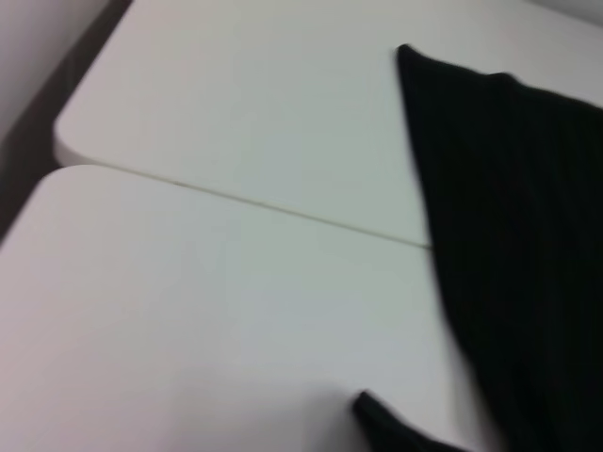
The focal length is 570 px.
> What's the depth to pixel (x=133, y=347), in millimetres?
254 millimetres
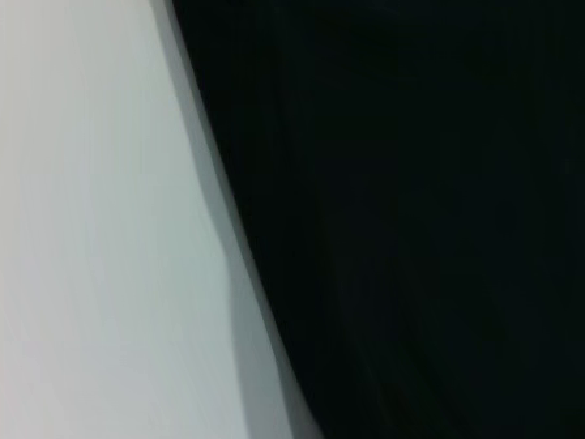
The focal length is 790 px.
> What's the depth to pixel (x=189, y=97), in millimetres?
225 millimetres
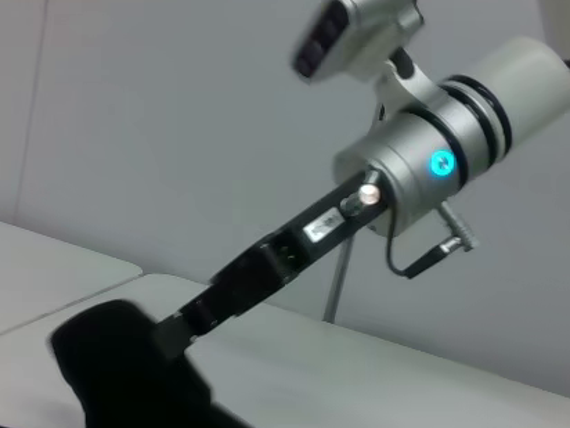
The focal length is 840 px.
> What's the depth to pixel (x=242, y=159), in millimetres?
852 millimetres
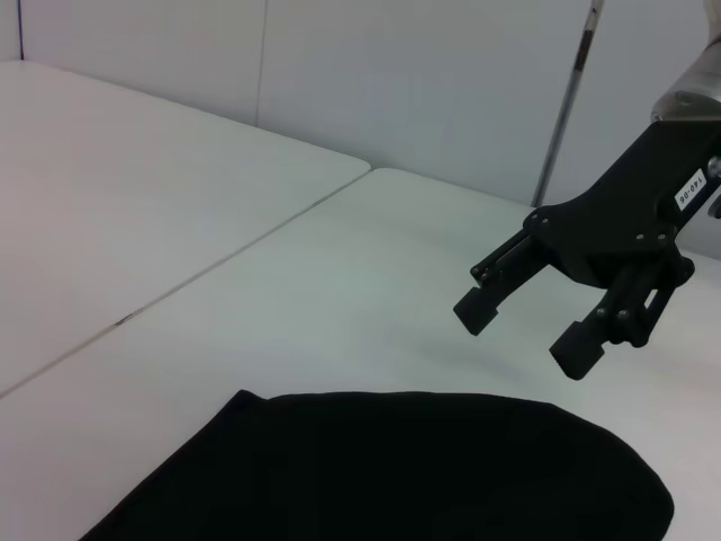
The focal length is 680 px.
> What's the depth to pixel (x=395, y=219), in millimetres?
689 millimetres
